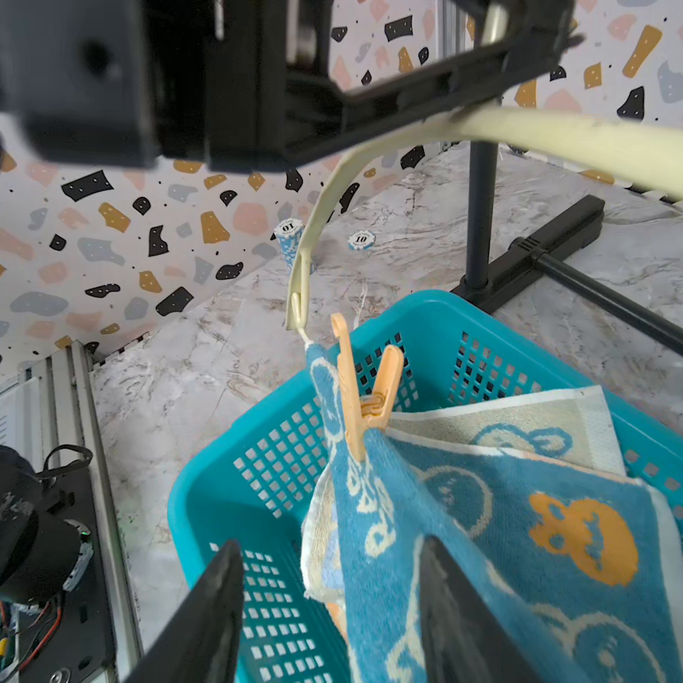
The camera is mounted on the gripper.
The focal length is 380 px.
How far in the gripper's pointing direction does the teal rabbit towel at (474,514) lie beyond the fingertips? Measure in m. Tell me briefly.
Answer: Looks like 0.088m.
How much farther forward along the gripper's pointing direction is the teal basket at (260,473) than the fingertips? Measure in m. Tell me briefly.
Answer: 0.161m along the approach axis.
By how much, and which way, is the teal basket at (260,473) off to the side of the gripper? Measure in m. Tell me briefly.
Answer: 0.057m left, approximately.
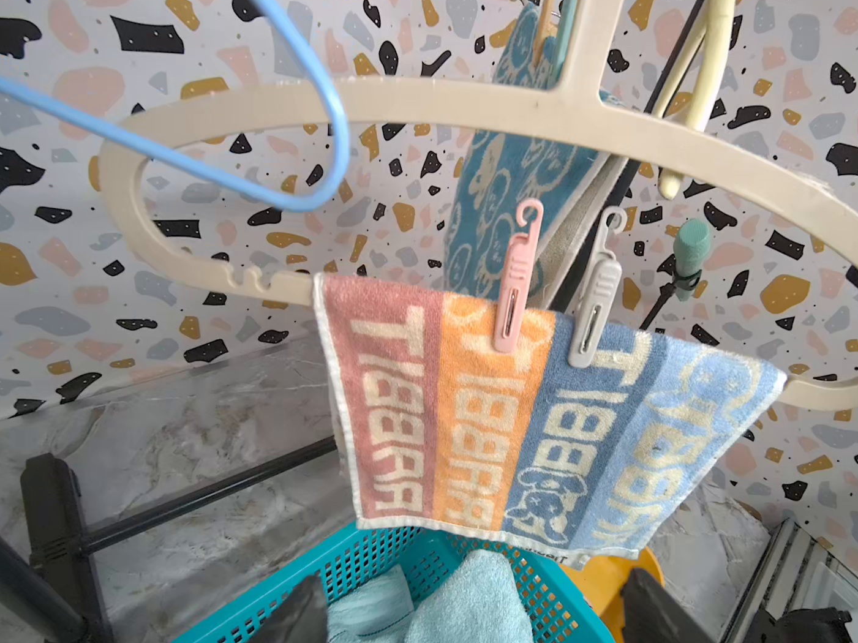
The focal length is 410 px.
How far in the gripper's pointing direction does the grey clothespin at (595,294) lie beyond the fingertips? Measure in m. Tell me briefly.
Answer: Looks like 0.142m.
How much farther forward along the gripper's pointing direction is the pink clothespin at (515,283) than the fingertips? Measure in m. Tell me briefly.
Answer: 0.144m along the approach axis.
By how much, and which way, is the pink clothespin at (515,283) off to the side of the gripper? Measure in m. Tell me briefly.
Answer: 0.022m right, approximately.
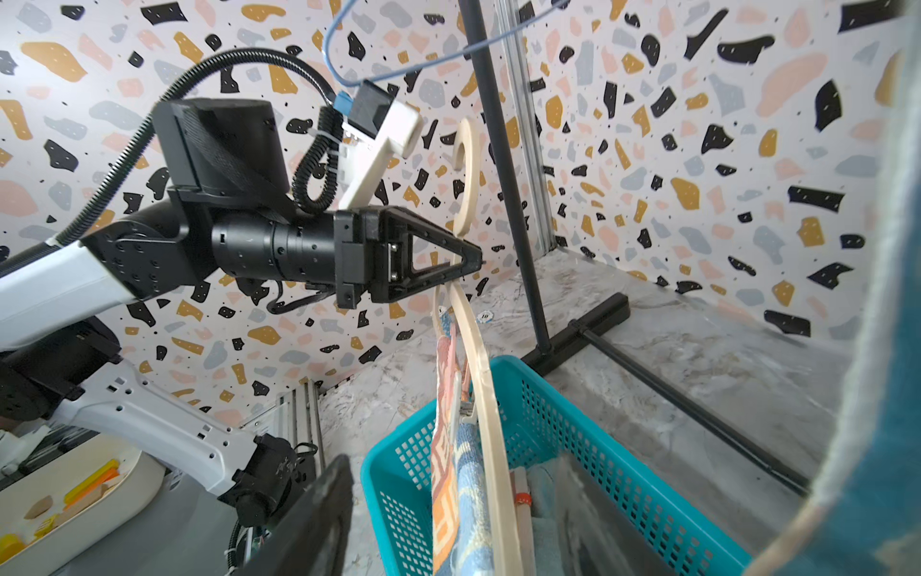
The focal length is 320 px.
How far in the gripper's pointing direction does the basket at (573,424) lie beyond the fingertips? Measure in m. Tell me briefly.
Answer: Looks like 0.218m.
By how much, and which way, is the basket at (573,424) off to the side of the gripper? Measure in m. Tell me briefly.
Answer: 0.143m right, approximately.
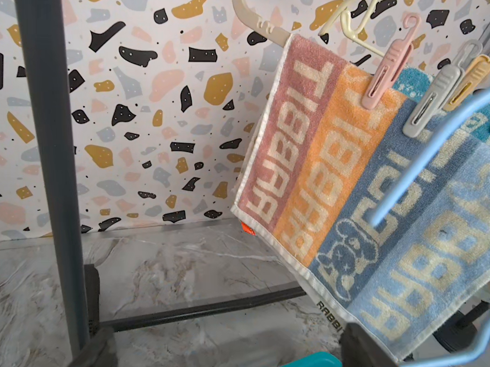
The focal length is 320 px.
How far in the gripper's pointing direction does the striped towel at (318,171) lie beyond the fingertips? Measure in m. Tell me briefly.
Answer: Looks like 0.232m.
By how much, and which way, is the pink pin at (388,68) off to the side of the gripper? Measure in m. Tell me briefly.
Answer: 0.134m right, approximately.
